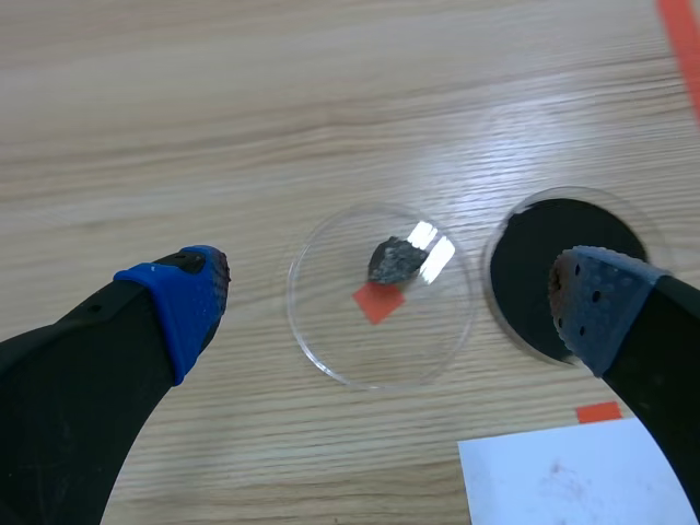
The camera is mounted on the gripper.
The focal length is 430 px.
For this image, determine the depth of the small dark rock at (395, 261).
About 20.5cm from the camera.
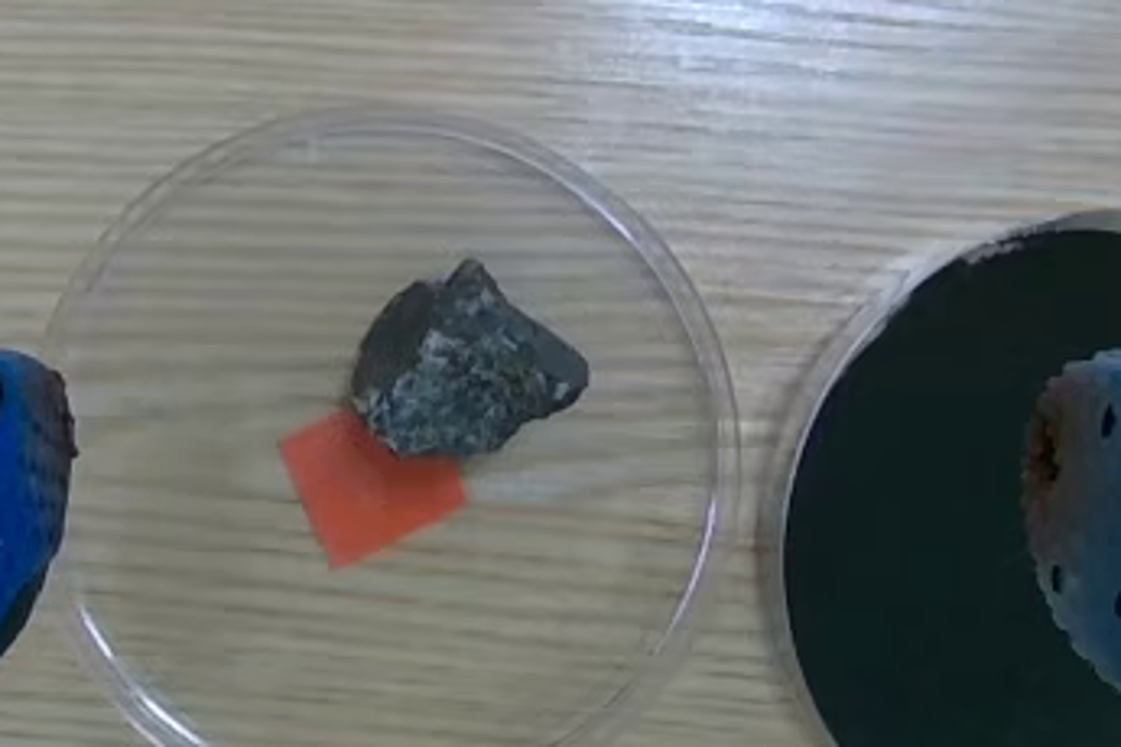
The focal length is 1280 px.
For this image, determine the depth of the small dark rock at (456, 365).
About 16.3cm from the camera.
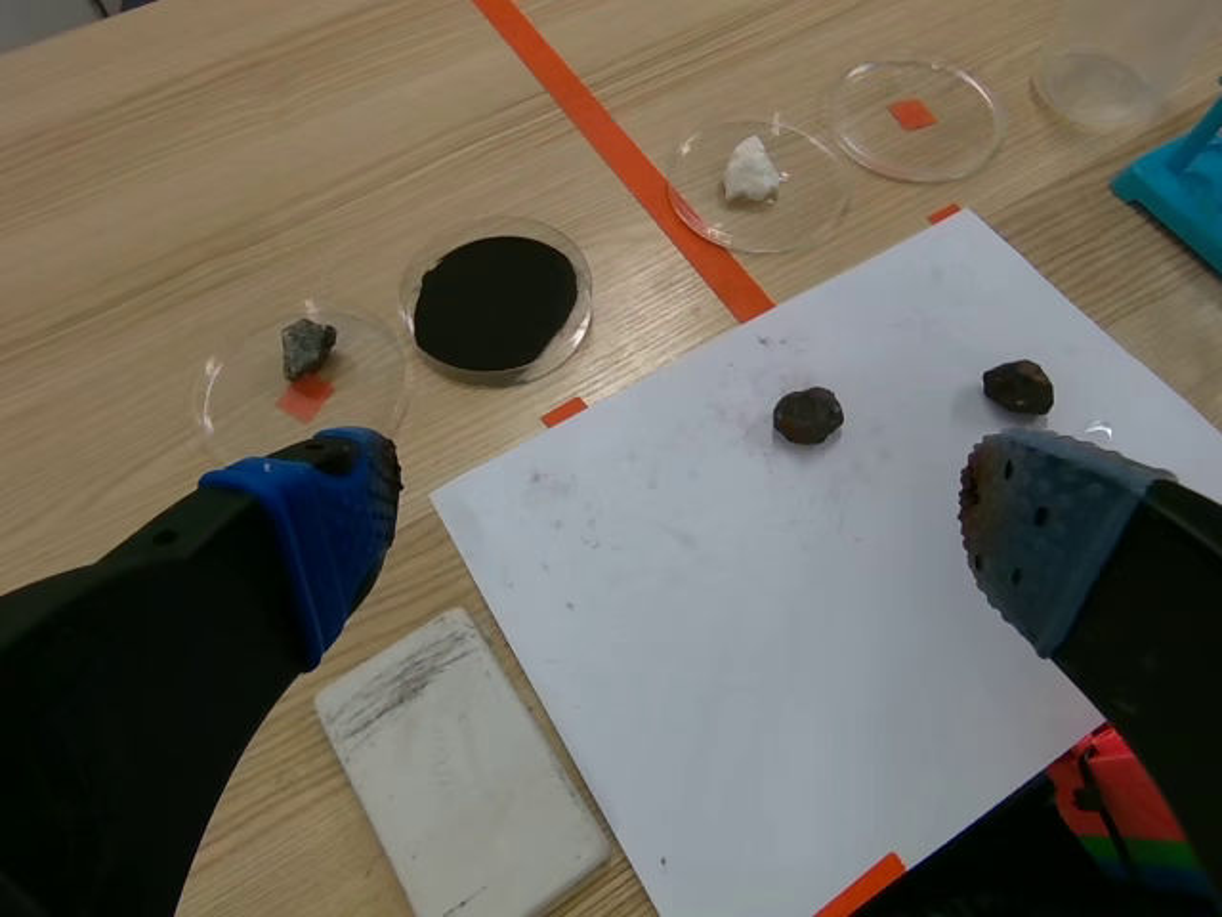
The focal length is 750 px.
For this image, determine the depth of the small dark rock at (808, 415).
About 31.2cm from the camera.
